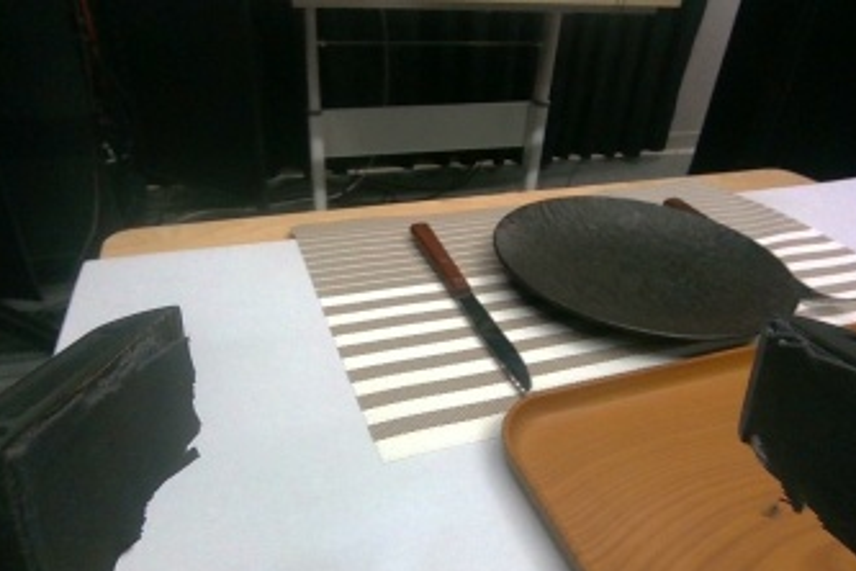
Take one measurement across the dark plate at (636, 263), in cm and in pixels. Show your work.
Physical span ≈ 20.4 cm
Edge pixels: (494, 233), (795, 302)
Span in pixels = √((795 - 494)² + (302 - 233)²) = 309 px
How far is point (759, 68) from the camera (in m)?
1.393
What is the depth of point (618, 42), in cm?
227.5
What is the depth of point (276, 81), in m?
2.024
